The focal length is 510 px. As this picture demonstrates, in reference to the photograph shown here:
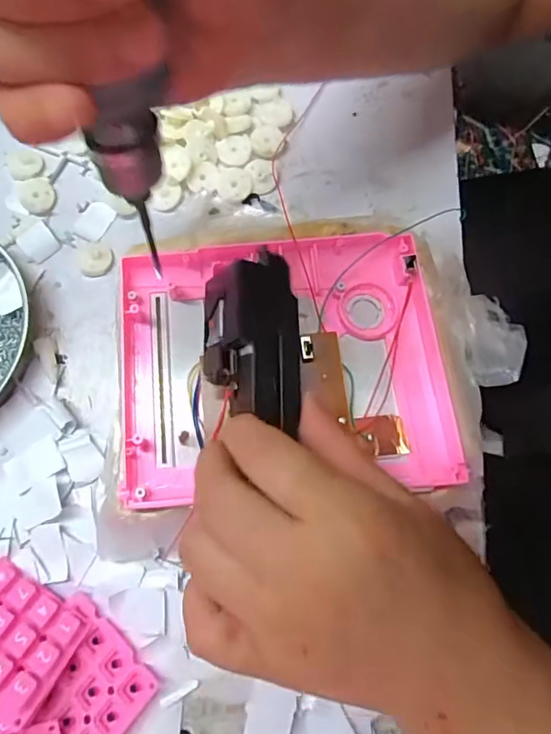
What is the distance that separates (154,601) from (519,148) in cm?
79.7

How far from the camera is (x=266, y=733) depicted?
259 mm

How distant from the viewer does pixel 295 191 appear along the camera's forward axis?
332mm

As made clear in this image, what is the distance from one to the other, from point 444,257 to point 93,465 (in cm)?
24.0

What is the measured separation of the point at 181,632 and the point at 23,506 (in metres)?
0.105

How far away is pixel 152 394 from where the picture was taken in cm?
26.7

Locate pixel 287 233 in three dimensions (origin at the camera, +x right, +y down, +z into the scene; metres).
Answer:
(0.006, -0.075, 0.277)

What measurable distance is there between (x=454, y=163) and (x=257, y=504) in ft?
0.880

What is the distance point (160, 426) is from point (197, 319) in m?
0.061

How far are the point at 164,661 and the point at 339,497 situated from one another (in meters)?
0.148

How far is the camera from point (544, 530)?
366 millimetres

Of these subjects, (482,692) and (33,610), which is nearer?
(482,692)

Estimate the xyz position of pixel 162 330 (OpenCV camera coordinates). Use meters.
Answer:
(-0.063, -0.021, 0.272)

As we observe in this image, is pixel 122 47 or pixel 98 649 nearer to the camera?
pixel 122 47

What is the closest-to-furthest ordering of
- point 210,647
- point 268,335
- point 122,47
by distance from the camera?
1. point 122,47
2. point 210,647
3. point 268,335

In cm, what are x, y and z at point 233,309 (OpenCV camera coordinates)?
(-2.1, -2.9, 24.0)

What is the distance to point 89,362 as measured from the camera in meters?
0.294

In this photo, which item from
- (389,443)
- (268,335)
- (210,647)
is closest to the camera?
(210,647)

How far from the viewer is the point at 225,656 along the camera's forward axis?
18.6cm

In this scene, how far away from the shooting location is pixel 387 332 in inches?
11.13

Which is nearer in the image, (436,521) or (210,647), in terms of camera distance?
(210,647)

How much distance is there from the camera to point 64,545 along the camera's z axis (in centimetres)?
26.9

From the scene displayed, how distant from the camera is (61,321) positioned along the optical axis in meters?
0.299
